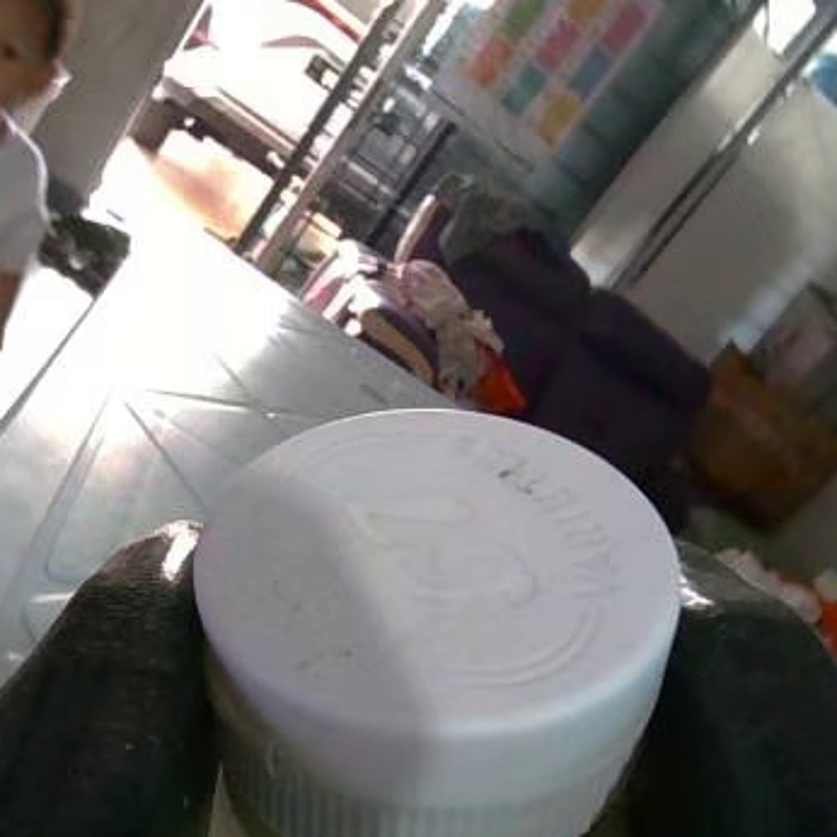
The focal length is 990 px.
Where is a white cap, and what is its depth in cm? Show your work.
Pixel: (439, 589)
Opposite edges: (211, 647), (668, 647)
Size in pixels = 668 − 211 = 457 px
True size ≈ 3.1 cm
Distance = focal length × true size / size in pixels = 990 × 3.1 / 457 = 6.7 cm
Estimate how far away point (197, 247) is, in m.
0.72
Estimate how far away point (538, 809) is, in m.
0.07
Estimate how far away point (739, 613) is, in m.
0.07
